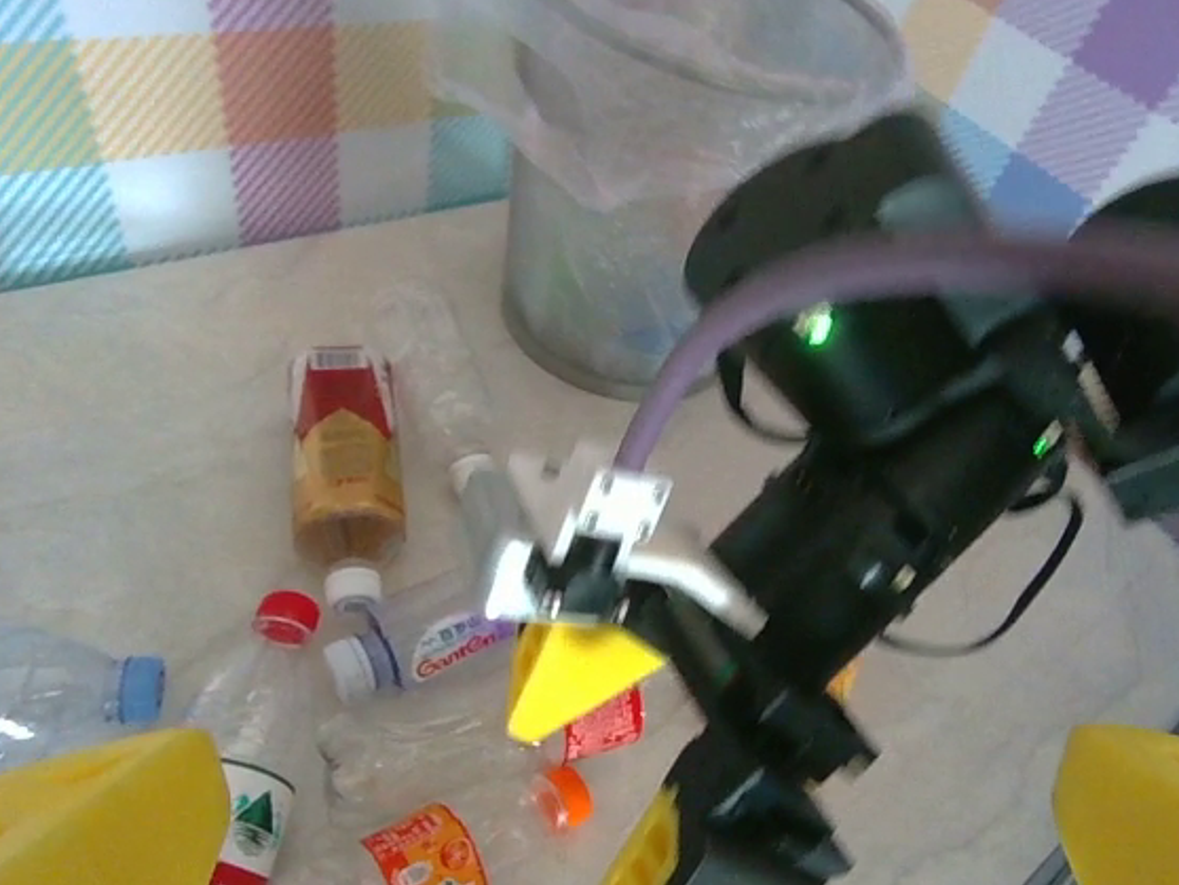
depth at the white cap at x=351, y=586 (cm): 46
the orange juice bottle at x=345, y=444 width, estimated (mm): 61
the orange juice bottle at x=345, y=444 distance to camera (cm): 50
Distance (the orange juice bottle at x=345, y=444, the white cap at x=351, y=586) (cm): 9
